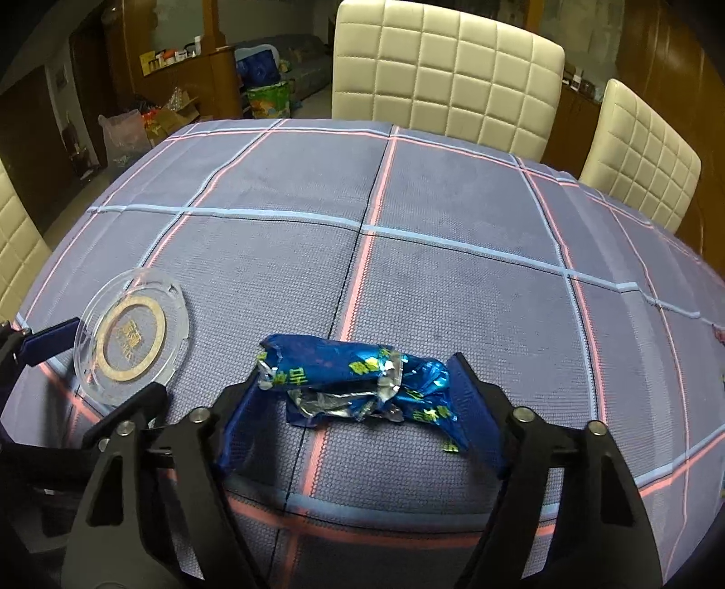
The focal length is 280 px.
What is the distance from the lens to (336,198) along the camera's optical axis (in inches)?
7.88

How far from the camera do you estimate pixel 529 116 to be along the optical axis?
344 mm

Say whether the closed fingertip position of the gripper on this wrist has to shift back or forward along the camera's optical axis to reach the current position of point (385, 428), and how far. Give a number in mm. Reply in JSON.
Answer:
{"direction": "back", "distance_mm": 20}

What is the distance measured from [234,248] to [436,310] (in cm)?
12.9

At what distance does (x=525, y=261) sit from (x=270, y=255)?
17.2 centimetres

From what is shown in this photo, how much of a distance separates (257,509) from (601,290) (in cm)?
26.6

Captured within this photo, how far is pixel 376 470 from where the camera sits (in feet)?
0.32

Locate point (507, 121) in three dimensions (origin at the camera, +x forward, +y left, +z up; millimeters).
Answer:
(366, -248, 290)

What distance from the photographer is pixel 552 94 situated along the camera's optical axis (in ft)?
0.98

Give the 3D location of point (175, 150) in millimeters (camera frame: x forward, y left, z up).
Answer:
(270, 243, 184)

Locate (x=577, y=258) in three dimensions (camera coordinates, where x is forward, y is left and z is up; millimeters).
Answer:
(182, -180, 27)

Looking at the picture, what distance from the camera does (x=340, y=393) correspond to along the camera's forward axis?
9.7 cm

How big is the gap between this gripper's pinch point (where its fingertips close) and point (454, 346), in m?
0.05

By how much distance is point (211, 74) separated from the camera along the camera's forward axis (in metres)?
1.30

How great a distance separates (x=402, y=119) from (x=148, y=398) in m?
0.49

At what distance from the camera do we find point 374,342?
13.3 cm

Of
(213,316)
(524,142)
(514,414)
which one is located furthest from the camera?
(524,142)

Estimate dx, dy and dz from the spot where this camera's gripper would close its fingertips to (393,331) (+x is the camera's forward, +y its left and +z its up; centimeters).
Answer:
(0.8, -1.5, 1.6)

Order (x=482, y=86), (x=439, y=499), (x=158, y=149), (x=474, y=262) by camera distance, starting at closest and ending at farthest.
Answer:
(x=439, y=499)
(x=474, y=262)
(x=158, y=149)
(x=482, y=86)

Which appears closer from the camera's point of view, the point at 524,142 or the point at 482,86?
the point at 482,86

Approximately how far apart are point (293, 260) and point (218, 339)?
6.3 cm

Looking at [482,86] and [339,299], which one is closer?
[339,299]

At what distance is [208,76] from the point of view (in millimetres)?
1305

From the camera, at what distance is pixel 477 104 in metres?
0.36

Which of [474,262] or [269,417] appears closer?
[269,417]

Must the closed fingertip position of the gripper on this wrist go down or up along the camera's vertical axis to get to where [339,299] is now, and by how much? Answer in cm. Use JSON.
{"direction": "up", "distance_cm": 3.2}

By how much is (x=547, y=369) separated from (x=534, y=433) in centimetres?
8.5
